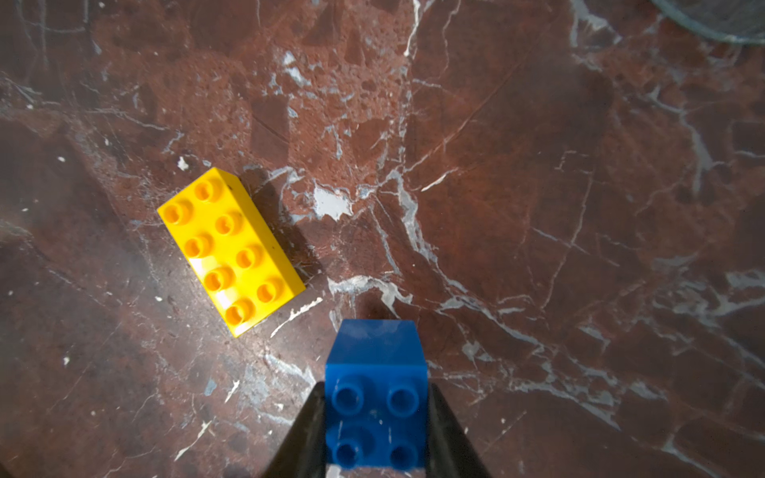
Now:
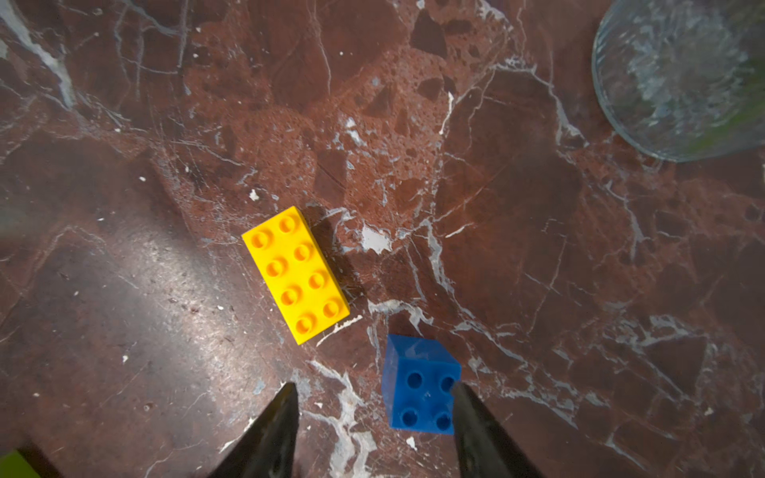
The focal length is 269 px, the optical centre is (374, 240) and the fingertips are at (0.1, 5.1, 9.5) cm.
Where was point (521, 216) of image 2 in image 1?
[525, 153]
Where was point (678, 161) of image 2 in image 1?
out of view
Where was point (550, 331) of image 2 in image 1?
[575, 302]
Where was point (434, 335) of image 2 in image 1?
[415, 316]
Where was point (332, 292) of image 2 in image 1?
[269, 271]
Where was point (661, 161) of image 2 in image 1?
[739, 47]
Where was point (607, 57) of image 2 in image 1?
out of view
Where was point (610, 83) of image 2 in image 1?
out of view
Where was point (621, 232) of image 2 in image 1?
[677, 158]
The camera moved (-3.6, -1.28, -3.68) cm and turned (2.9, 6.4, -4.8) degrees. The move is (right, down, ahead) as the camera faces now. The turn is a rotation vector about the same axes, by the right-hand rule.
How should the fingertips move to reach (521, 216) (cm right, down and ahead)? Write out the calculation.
In image 1: (525, 153)
Lens distortion: small
With the camera's turn undone = (525, 153) rotated by (-2.9, -6.4, 4.8) degrees = (492, 183)
Parallax in y = 183 - 216 = -33 px
Pixels from centre = 183 - 240 = -57 px
Depth = (focal length × move down - pixels from centre × move ahead) / parallax = (269 × (-1.28) - (-57) × (-3.68)) / (-33) = (-344.32 - 209.76) / (-33) = -554.08 / (-33) = 16.8 cm
Right of the camera = (x - centre x) × depth / focal length = (521 - 374) × 16.8 / 269 = 9.2 cm
Down from the camera = (y - centre y) × depth / focal length = (216 - 240) × 16.8 / 269 = -1.5 cm
Offset = (right, down, depth) - fingertips = (9.2, -1.5, 16.8) - (0.1, 5.1, 9.5) = (9.1, -6.6, 7.3) cm
Would closing now pinch that exact spot? no
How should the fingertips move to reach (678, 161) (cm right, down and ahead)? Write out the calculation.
In image 1: out of view, so can't triangulate
Depth ≈ 18.1 cm
Right of the camera ≈ 20.6 cm
Down from the camera ≈ -5.0 cm
Offset = (right, down, depth) - fingertips = (20.6, -5.0, 18.1) - (0.1, 5.1, 9.5) = (20.5, -10.1, 8.6) cm
Would closing now pinch that exact spot? no
